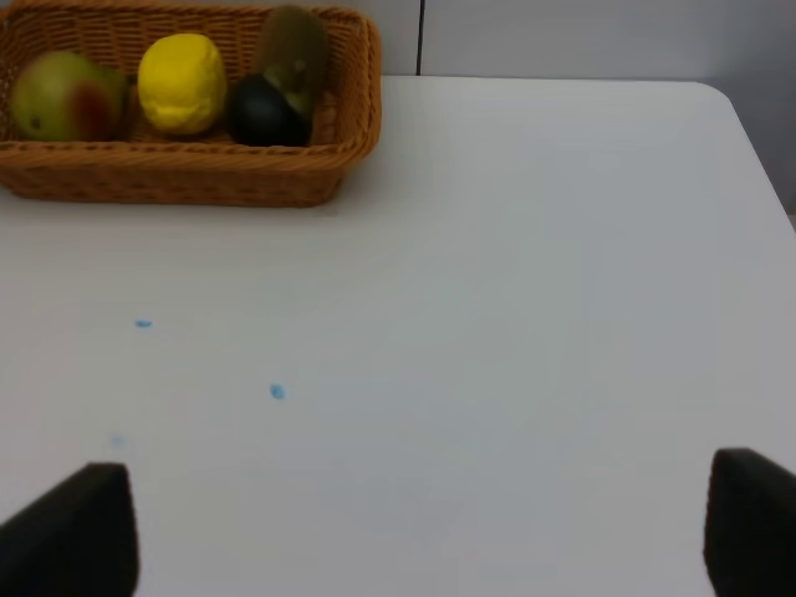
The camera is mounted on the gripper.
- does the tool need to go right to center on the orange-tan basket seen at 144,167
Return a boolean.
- false
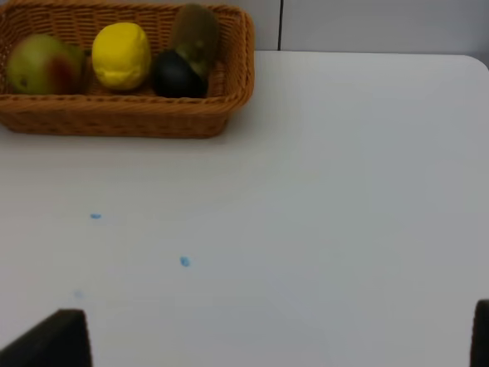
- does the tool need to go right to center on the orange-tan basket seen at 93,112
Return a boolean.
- false
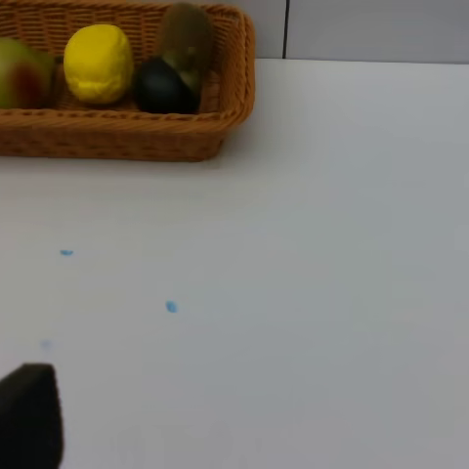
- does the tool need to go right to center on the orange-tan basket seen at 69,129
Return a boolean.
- false
